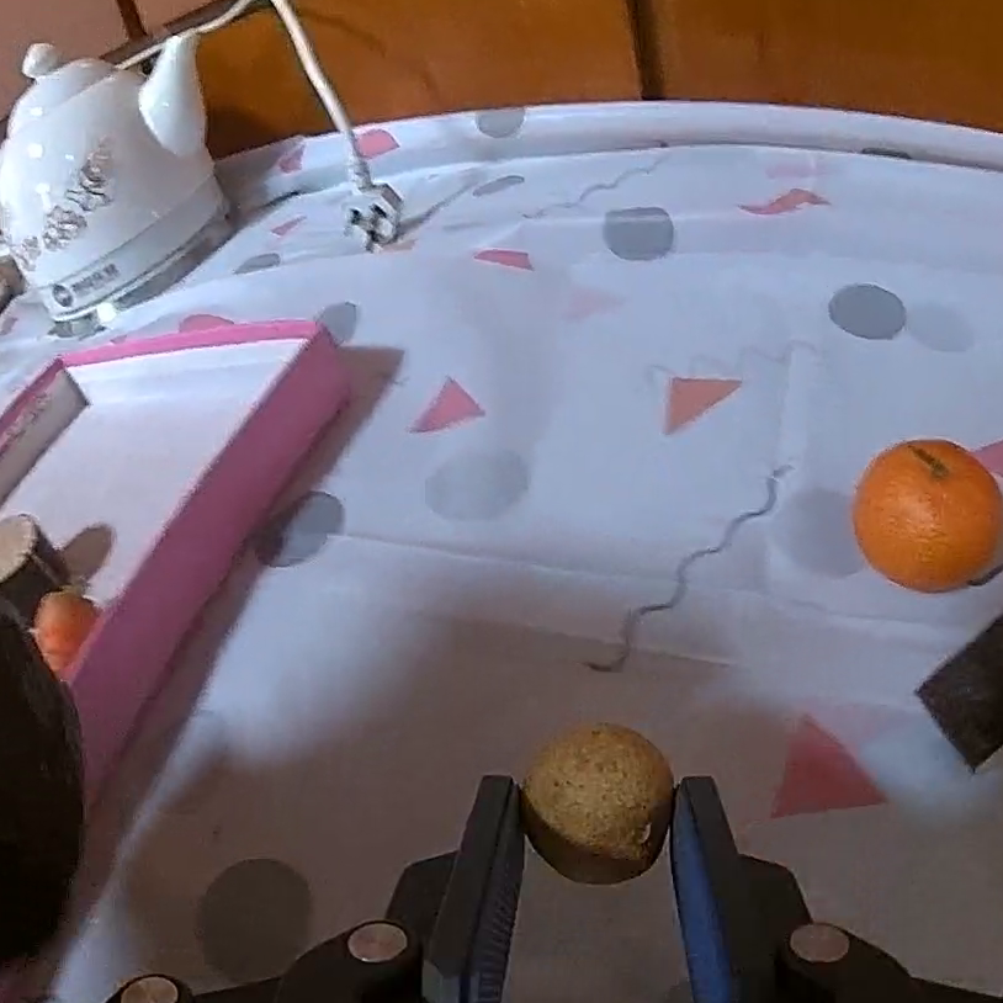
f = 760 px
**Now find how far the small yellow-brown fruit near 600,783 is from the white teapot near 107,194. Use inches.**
17.9 in

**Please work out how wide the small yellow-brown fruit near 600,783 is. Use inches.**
0.9 in

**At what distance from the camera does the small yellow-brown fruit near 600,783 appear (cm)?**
11.1 cm

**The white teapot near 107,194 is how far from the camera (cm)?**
33.7 cm

